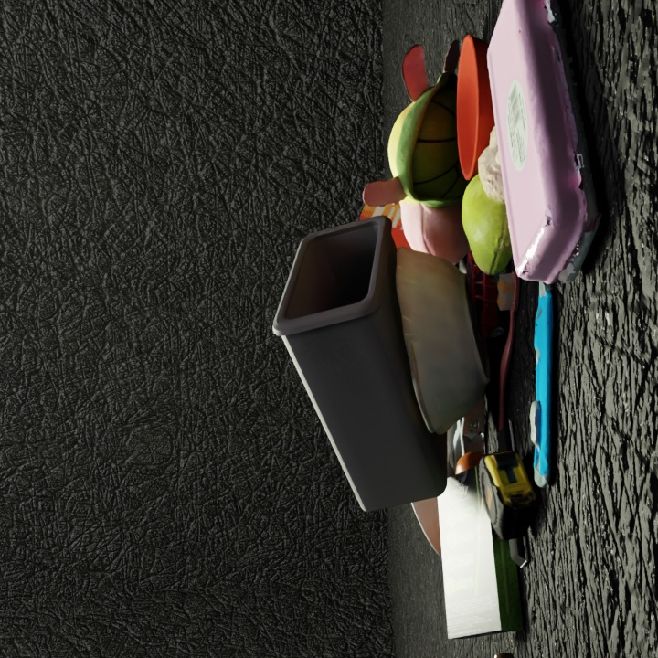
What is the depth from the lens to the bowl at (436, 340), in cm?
82.3
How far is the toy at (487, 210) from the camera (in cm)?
67.3
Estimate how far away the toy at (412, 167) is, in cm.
87.6
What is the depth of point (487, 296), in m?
0.746
